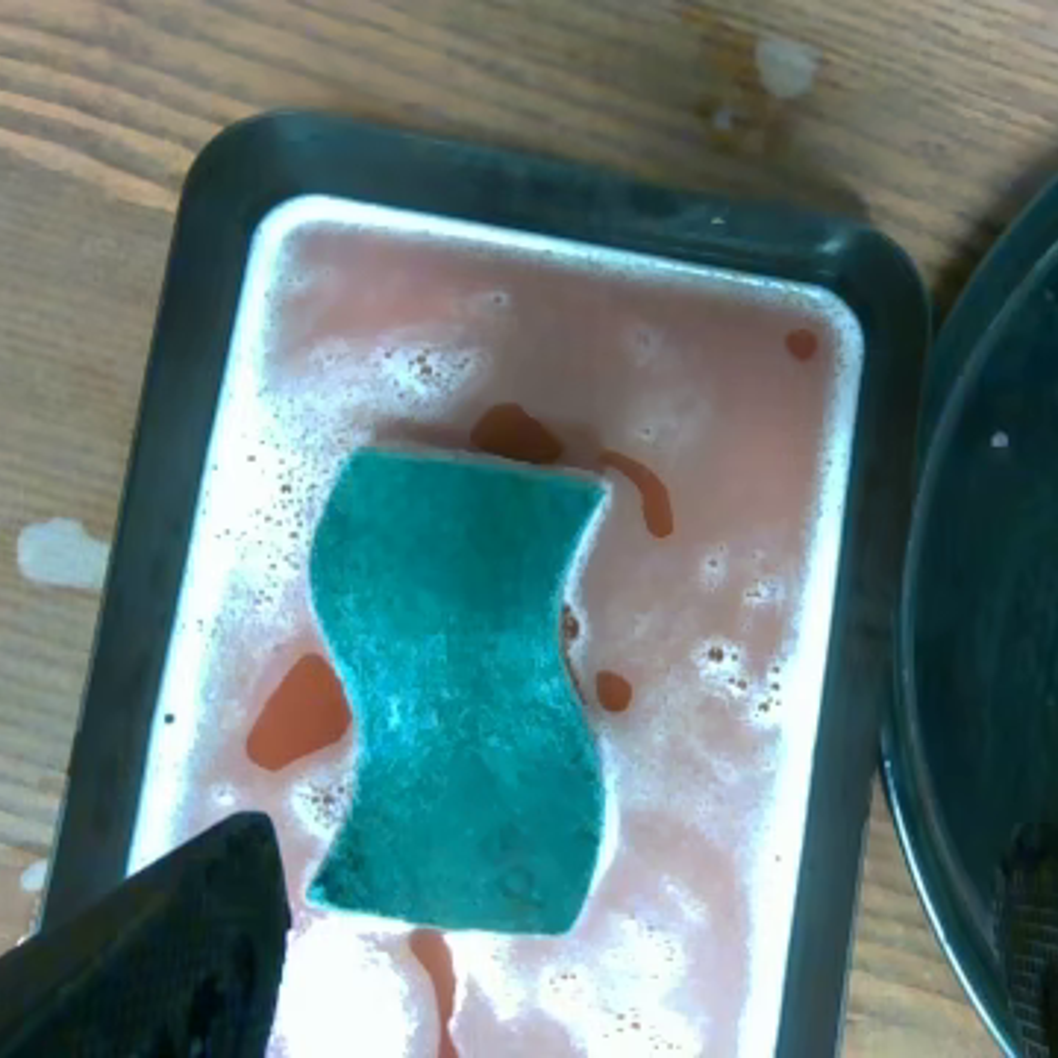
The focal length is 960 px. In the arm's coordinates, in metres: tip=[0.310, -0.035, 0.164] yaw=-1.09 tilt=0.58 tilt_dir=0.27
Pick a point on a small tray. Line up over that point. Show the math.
Small tray: at (201, 436)
Going straight down, the gripper lands at: (556, 726)
Error right in the image ≈ -0.094 m
Error up in the image ≈ 0.073 m
Image right, in the arm's axes = (cos(yaw), sin(yaw)) = (cos(-1.09), sin(-1.09)) = (0.462, -0.887)
Image up, in the arm's axes = (-sin(yaw), cos(yaw)) = (0.887, 0.462)
Move = error right × image right + error up × image up = -0.094 × (0.462, -0.887) + 0.073 × (0.887, 0.462) = (0.021, 0.117) m
Target = tip + move = (0.310, -0.035) + (0.021, 0.117) = (0.331, 0.082) m
Length of the move = √(0.021² + 0.117²) = 0.119 m
Already lined up (within 0.02 m)? 0.119 ≥ 0.02, so no
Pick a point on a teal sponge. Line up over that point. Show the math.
Teal sponge: at (456, 692)
Going straight down, the gripper lands at: (556, 726)
Error right in the image ≈ -0.024 m
Error up in the image ≈ 0.008 m
Image right, in the arm's axes = (cos(yaw), sin(yaw)) = (cos(-1.09), sin(-1.09)) = (0.462, -0.887)
Image up, in the arm's axes = (-sin(yaw), cos(yaw)) = (0.887, 0.462)
Move = error right × image right + error up × image up = -0.024 × (0.462, -0.887) + 0.008 × (0.887, 0.462) = (-0.004, 0.025) m
Target = tip + move = (0.310, -0.035) + (-0.004, 0.025) = (0.306, -0.010) m
Length of the move = √((-0.004)² + 0.025²) = 0.025 m
Already lined up (within 0.02 m)? 0.025 ≥ 0.02, so no
